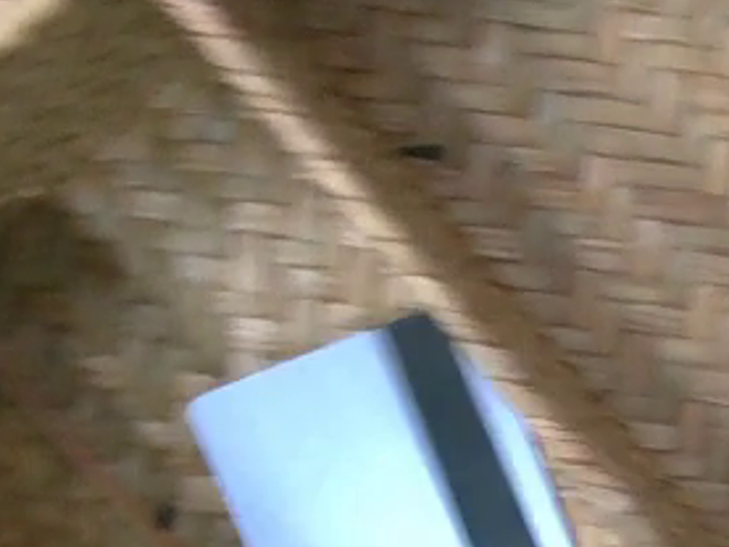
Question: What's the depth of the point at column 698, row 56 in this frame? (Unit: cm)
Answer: 20.2 cm

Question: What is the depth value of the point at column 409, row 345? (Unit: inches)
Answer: 8.5 in

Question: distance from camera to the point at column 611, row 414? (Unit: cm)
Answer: 20.8 cm

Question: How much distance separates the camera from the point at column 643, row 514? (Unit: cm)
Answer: 15.9 cm

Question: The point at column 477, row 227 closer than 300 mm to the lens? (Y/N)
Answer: Y

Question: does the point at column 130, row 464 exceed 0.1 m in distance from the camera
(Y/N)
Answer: Y

